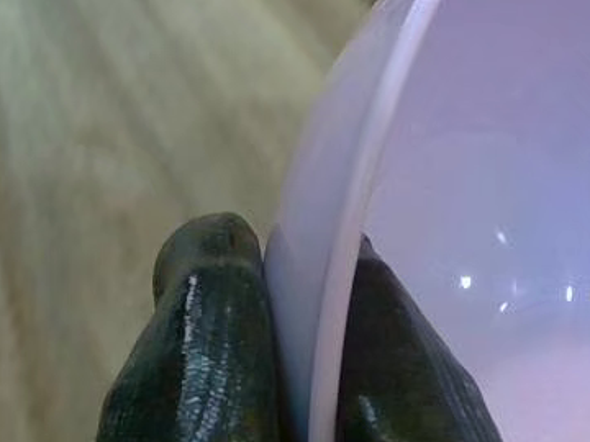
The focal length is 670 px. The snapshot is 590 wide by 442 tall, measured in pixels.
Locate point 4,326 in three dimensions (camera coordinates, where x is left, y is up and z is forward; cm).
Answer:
(7.3, -2.6, 16.1)

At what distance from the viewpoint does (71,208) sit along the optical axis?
0.640 feet

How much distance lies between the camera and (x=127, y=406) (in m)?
0.060

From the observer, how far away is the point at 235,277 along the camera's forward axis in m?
0.071

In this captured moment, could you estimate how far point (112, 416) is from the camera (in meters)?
0.061

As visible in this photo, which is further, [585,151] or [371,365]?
[585,151]

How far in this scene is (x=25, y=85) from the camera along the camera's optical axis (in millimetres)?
227

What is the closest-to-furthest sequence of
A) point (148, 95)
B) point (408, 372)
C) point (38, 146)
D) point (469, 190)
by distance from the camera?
point (408, 372) → point (469, 190) → point (38, 146) → point (148, 95)

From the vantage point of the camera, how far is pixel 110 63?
10.01 inches

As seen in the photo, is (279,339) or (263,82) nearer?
(279,339)

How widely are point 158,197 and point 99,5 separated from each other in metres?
0.117

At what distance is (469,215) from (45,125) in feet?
0.493

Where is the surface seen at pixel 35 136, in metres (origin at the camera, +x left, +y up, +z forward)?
(0.085, 0.028, 0.211)

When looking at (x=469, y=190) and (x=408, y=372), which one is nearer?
(x=408, y=372)

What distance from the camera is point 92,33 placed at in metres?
0.264

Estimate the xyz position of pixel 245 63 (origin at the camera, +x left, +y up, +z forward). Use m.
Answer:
(0.022, 0.070, 0.290)

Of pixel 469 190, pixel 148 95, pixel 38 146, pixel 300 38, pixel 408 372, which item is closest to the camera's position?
pixel 408 372

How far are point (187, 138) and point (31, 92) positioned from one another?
57 mm

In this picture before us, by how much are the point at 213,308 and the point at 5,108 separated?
0.587 feet

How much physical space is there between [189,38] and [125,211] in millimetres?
116

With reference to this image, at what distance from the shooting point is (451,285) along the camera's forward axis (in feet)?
0.422

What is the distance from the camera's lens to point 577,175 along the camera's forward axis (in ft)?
0.442

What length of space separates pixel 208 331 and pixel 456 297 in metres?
0.077
